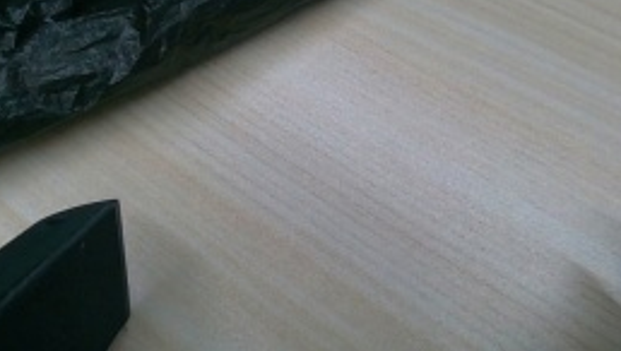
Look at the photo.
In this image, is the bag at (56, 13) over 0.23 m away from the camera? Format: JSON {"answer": false}
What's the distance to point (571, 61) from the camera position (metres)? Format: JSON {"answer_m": 0.137}
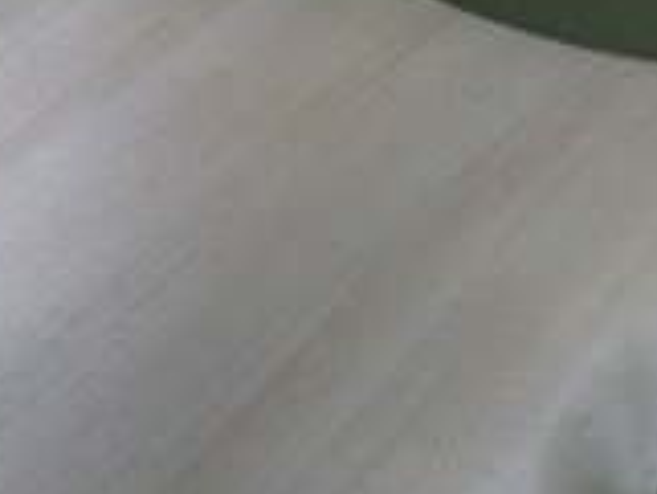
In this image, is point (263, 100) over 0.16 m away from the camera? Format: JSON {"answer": false}
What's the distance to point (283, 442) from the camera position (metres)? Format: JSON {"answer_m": 0.100}
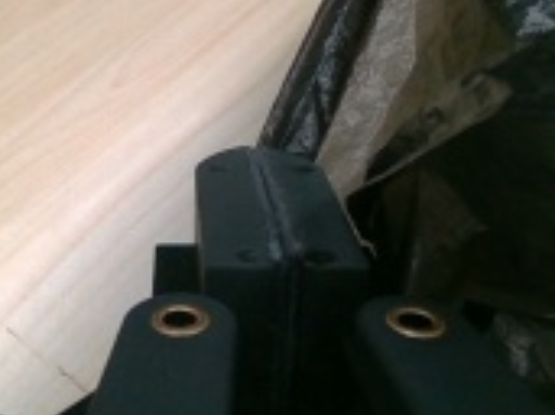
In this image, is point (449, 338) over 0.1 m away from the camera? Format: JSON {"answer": false}
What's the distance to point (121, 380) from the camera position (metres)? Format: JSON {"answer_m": 0.066}
